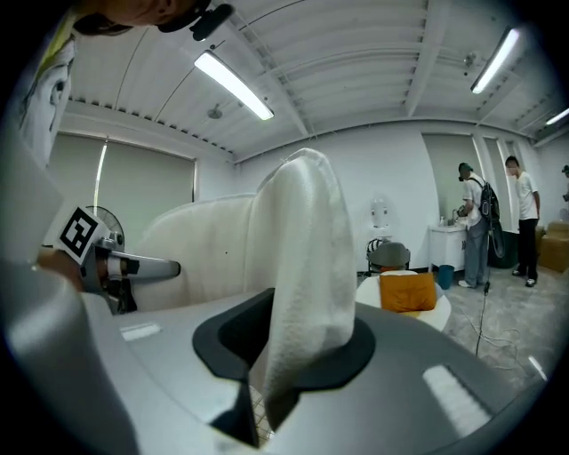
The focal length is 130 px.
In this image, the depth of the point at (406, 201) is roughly 1.81 m.
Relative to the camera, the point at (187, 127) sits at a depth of 1.83 m.
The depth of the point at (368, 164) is 2.06 m.
